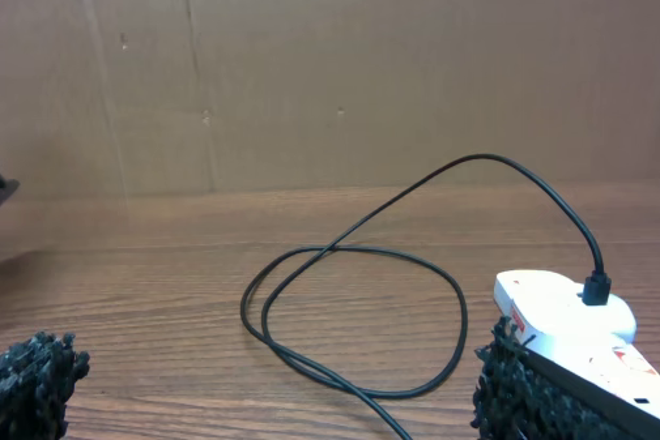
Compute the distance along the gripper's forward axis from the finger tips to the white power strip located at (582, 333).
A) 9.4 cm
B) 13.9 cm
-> B
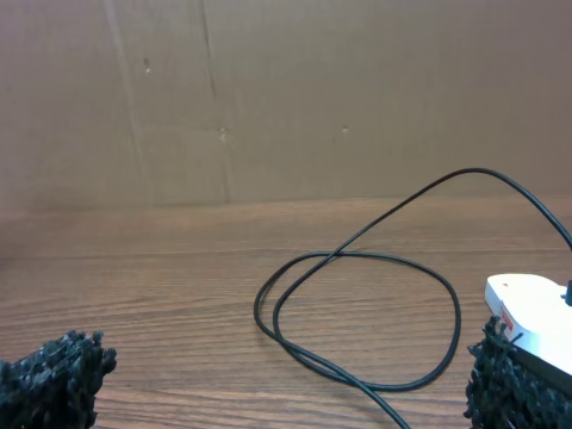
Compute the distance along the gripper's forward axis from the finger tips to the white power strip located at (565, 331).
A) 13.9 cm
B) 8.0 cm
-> A
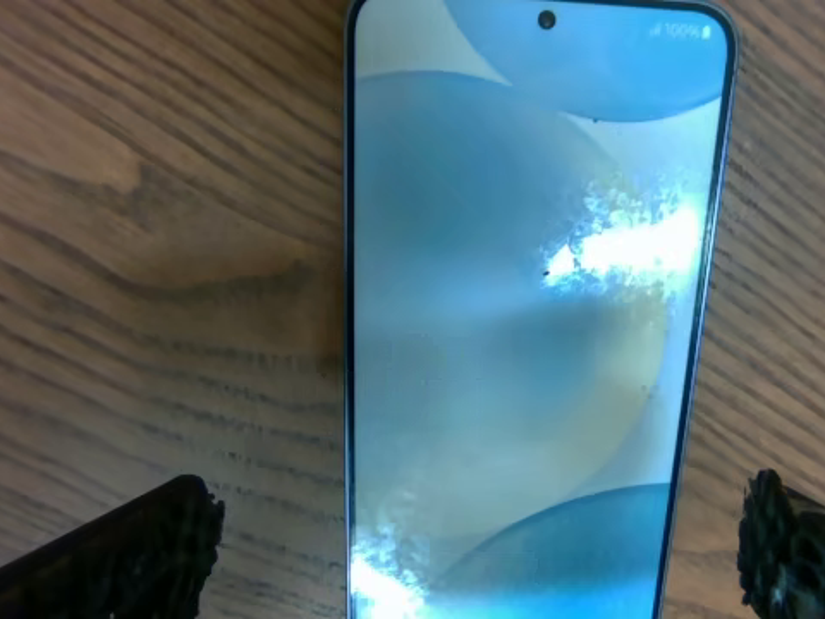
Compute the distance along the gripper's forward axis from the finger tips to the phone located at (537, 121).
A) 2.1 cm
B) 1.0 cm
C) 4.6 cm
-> C
